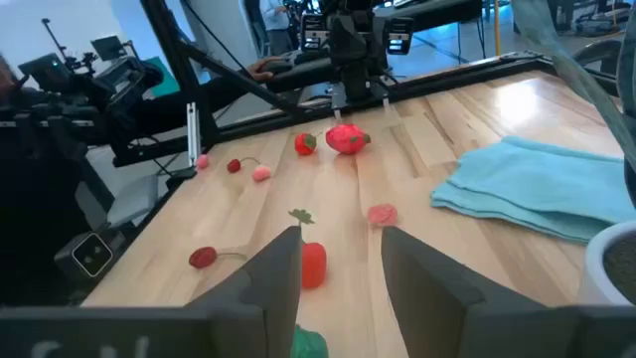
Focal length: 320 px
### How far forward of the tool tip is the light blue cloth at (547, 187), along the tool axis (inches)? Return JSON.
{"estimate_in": 8}

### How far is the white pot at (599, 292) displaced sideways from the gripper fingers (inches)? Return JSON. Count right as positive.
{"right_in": 5}

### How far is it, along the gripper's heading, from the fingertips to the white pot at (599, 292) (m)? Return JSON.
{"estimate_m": 0.03}

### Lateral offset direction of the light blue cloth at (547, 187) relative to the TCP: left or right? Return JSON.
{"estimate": "right"}

